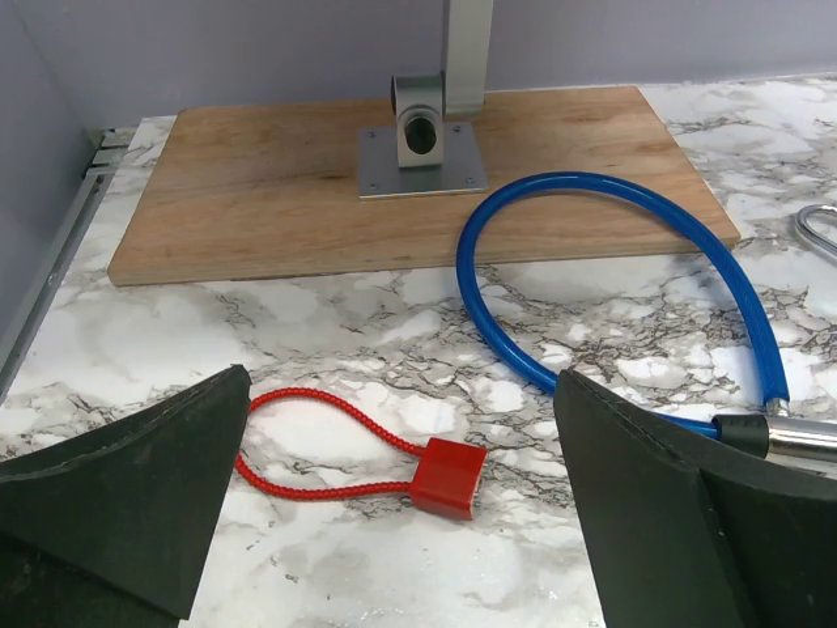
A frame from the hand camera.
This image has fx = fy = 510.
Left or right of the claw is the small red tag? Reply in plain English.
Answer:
Confirmed: right.
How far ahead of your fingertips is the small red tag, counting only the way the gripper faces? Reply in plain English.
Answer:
Close to 1.3 cm.
